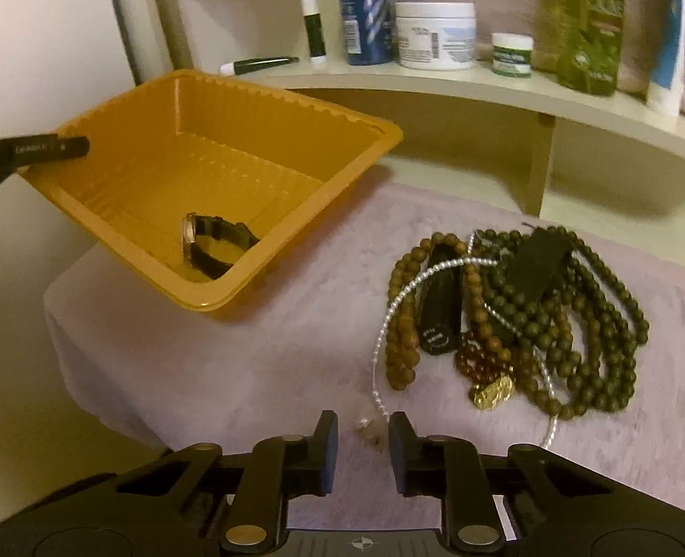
I want to know how far the surface at x=305, y=265 is from the camera. Measure in meters. Reply in plain English.
Answer: Maybe 0.267 m.
Distance from the orange tray at x=204, y=135 to the green bottle at x=588, y=24 (meters)? Reply in plain English.
Answer: Somewhere around 0.364 m.
Length of the straight line joining the surface at x=396, y=35 and the surface at x=253, y=426 (meters)? Reply in plain English.
Answer: Somewhere around 0.326 m.
What's the camera's distance to the green bottle at x=588, y=24 (meters)? Reply in plain English.
Answer: 0.191 m.
the depth at the surface at x=642, y=303 (meters)? Reply in plain English.
Answer: Looks like 0.199 m.
How far into the scene is the orange tray at x=204, y=135, counting from the camera (meters)? Reply in plain English.
Answer: Its depth is about 0.383 m.
the depth at the cream shelf at x=469, y=87 (meters)? Reply in plain English.
Answer: It's about 0.246 m away.
